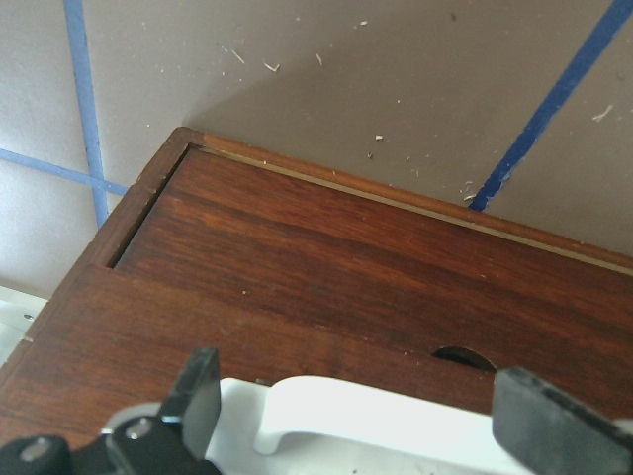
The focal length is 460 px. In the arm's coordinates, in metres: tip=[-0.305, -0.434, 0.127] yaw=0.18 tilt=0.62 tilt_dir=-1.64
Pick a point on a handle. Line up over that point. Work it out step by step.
Handle: pixel (346, 417)
Going straight down, the gripper lands at: (390, 135)
Error right in the picture ≈ -0.002 m
Error up in the picture ≈ -0.027 m
Picture right, in the arm's axes = (cos(yaw), sin(yaw)) = (cos(0.18), sin(0.18)) = (0.984, 0.179)
Picture up, in the arm's axes = (-sin(yaw), cos(yaw)) = (-0.179, 0.984)
Move = error right * picture right + error up * picture up = -0.002 * (0.984, 0.179) + (-0.027) * (-0.179, 0.984) = (0.003, -0.027) m
Goal = tip + move = (-0.305, -0.434) + (0.003, -0.027) = (-0.302, -0.461) m
Distance to move = sqrt(0.003^2 + (-0.027)^2) = 0.027 m
Lined up already (within 0.02 m)? 0.027 >= 0.02, so no
